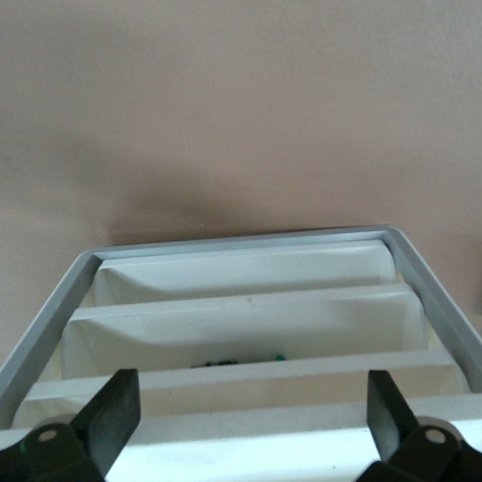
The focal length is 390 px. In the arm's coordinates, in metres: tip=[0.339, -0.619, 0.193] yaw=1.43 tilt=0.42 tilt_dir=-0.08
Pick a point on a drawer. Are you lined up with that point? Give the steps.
Drawer: pixel (255, 437)
Going straight down, the gripper lands at: (259, 204)
Gap right in the image ≈ 0.000 m
Gap up in the image ≈ -0.007 m
Image right, in the arm's axes = (cos(yaw), sin(yaw)) = (cos(1.43), sin(1.43)) = (0.140, 0.990)
Image up, in the arm's axes = (-sin(yaw), cos(yaw)) = (-0.990, 0.140)
Move = gap right · image right + gap up · image up = 0.000 · (0.140, 0.990) + (-0.007) · (-0.990, 0.140) = (0.007, -0.001) m
New position = tip + move = (0.339, -0.619) + (0.007, -0.001) = (0.346, -0.620) m
Length of the move = √(0.007² + (-0.001)²) = 0.007 m
Lined up (within 0.02 m)? 0.007 < 0.02, so yes
